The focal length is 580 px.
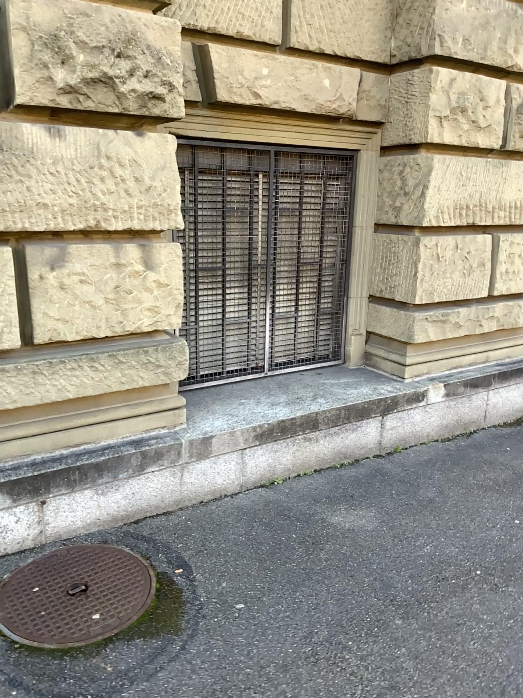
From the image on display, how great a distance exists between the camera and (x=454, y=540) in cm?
294

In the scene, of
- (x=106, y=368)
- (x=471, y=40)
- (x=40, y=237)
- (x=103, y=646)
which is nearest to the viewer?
(x=103, y=646)

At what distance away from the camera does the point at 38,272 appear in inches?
101

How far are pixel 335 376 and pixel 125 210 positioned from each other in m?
2.04

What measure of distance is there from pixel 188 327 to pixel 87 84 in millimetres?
1628

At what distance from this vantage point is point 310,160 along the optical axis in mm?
3867

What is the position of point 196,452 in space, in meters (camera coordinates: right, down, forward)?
(-0.34, 0.59, 3.08)

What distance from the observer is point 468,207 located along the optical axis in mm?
3932

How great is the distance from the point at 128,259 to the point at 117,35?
972mm

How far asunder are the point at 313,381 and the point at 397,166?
1.55 m

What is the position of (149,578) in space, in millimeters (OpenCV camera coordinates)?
(-475, 1016, 2488)

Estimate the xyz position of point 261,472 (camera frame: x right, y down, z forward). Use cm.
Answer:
(1, 75, 333)

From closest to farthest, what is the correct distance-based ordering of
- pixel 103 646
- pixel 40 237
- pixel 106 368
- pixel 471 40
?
pixel 103 646
pixel 40 237
pixel 106 368
pixel 471 40

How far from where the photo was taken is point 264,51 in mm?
3312

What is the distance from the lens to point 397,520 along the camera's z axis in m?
3.11

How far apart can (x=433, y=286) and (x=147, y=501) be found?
7.71ft

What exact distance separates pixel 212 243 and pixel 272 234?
1.44 feet

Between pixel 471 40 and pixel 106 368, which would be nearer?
pixel 106 368

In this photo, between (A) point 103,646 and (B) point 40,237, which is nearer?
(A) point 103,646

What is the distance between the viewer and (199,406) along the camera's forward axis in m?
3.51

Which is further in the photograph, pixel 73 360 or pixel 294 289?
pixel 294 289

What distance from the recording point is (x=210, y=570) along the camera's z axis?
8.57 ft

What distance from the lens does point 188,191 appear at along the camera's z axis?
11.4 ft
